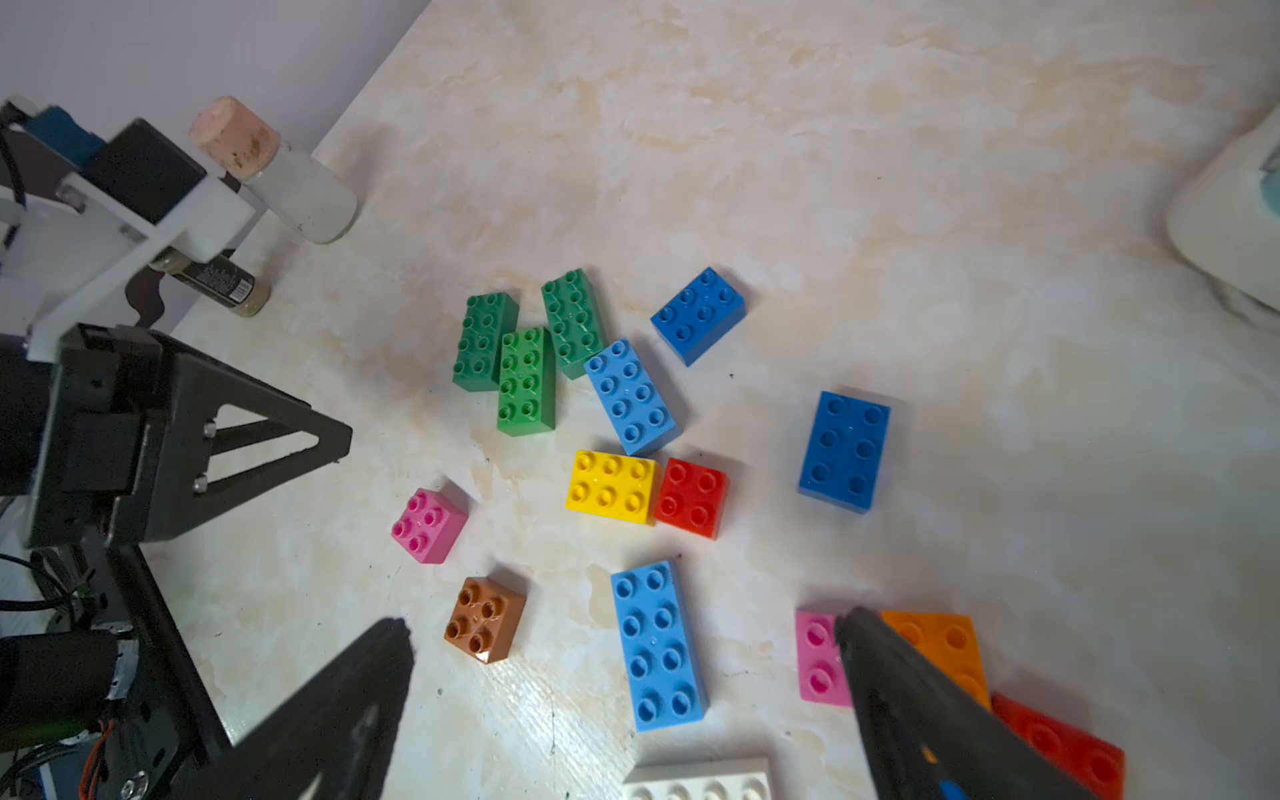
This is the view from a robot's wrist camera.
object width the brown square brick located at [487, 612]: 0.037m
